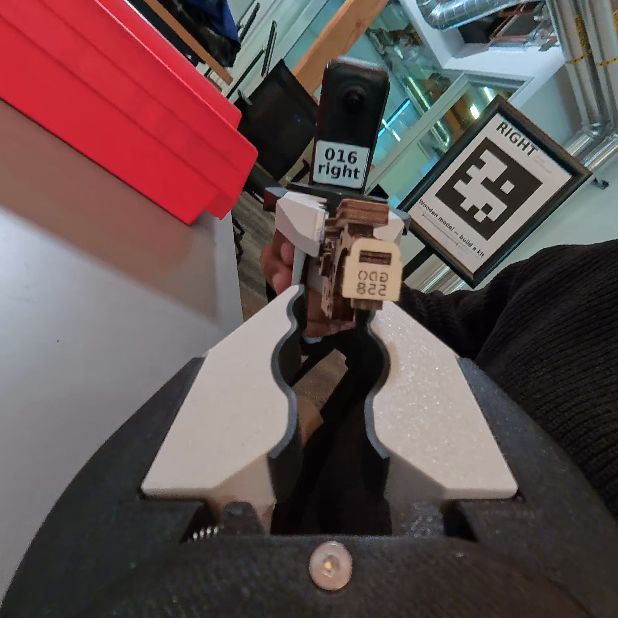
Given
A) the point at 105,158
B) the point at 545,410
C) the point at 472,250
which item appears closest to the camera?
the point at 545,410

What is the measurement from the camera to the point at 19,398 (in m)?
0.145

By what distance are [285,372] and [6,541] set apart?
9.9 cm

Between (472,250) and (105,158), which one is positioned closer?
(105,158)

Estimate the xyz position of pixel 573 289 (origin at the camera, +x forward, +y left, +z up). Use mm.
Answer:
(289, -226, 16)

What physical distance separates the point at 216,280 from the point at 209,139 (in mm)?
121

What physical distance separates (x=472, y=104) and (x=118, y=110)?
4.491 metres

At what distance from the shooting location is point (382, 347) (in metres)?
0.097

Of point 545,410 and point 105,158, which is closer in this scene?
point 545,410

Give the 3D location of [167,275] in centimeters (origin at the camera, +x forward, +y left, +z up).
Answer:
(28.3, 10.5, 2.4)

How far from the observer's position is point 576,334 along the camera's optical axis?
25.3cm

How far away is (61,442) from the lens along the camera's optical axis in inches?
5.64

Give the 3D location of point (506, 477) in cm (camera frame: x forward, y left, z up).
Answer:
(6.2, -3.6, -3.1)

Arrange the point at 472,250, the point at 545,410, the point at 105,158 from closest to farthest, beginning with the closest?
1. the point at 545,410
2. the point at 105,158
3. the point at 472,250

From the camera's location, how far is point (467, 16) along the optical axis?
3.111 metres

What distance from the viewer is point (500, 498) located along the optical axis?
0.059m

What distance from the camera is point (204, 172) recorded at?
342 mm

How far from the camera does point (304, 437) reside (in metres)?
0.313

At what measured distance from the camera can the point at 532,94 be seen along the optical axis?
264.5 cm

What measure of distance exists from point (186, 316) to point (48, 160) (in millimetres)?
153

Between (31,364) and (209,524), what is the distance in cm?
13.6

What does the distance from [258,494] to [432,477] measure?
1.28 inches
